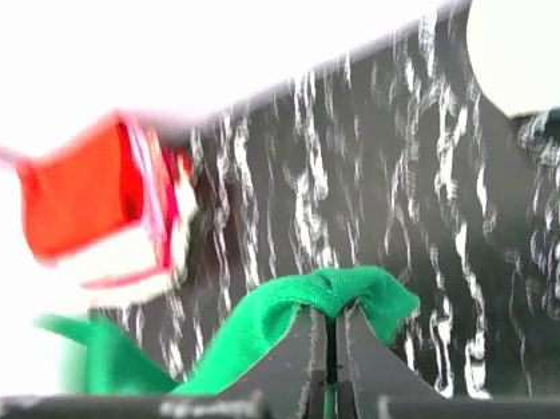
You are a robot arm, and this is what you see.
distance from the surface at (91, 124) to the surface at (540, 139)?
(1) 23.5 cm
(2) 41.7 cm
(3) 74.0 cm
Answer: (3) 74.0 cm
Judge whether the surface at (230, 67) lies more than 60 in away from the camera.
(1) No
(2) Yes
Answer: (1) No
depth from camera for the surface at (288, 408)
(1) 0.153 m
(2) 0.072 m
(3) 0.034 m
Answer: (2) 0.072 m
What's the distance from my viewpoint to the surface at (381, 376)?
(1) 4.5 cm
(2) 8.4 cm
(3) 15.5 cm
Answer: (2) 8.4 cm
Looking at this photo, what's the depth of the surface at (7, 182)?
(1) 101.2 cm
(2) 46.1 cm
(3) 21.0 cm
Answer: (1) 101.2 cm
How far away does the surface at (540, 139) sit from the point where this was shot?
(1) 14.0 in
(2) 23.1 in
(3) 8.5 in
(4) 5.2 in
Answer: (2) 23.1 in
